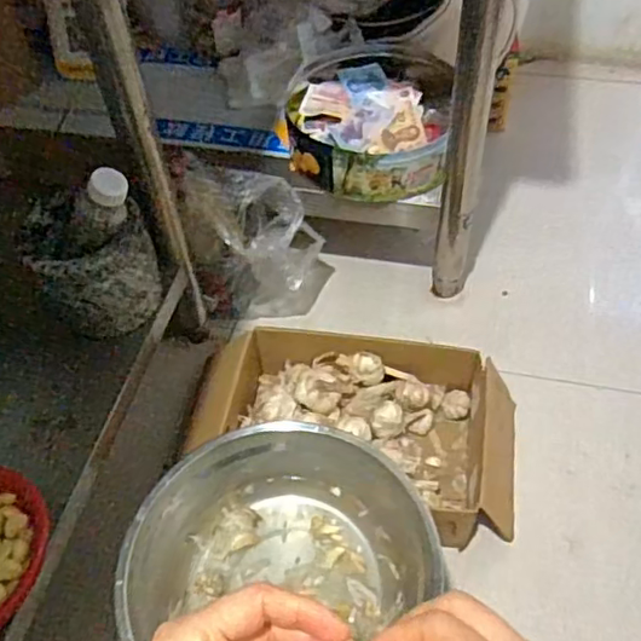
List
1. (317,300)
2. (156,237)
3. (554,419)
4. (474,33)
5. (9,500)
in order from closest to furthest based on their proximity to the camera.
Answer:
(9,500) → (474,33) → (156,237) → (554,419) → (317,300)

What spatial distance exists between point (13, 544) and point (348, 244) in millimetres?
699

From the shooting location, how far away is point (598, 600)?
818mm

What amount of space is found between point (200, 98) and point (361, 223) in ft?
1.16

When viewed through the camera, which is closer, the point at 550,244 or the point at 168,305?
the point at 168,305

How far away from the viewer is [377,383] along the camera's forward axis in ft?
3.08

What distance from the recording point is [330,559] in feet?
1.98

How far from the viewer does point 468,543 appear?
2.790 feet

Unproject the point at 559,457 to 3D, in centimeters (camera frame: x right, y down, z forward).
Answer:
(32.3, 18.6, 92.4)

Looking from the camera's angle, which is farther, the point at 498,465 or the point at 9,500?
the point at 498,465

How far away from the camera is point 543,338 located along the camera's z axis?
1.08 m

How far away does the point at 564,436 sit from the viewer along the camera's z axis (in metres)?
0.94

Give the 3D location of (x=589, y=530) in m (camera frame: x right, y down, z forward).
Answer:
(0.342, 0.266, 0.867)

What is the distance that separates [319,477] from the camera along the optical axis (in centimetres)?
64.5

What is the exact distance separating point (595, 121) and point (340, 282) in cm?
70.4

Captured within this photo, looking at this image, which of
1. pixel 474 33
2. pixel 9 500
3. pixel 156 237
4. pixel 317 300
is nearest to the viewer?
pixel 9 500

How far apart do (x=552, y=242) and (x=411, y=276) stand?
10.45 inches

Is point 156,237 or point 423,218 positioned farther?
point 423,218

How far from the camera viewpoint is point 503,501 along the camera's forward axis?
84.9cm

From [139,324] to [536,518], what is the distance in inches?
21.99

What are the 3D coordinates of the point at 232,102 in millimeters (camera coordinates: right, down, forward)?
(-149, -372, 1164)

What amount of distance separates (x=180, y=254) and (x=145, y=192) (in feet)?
0.37

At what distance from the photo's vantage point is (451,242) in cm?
101.6
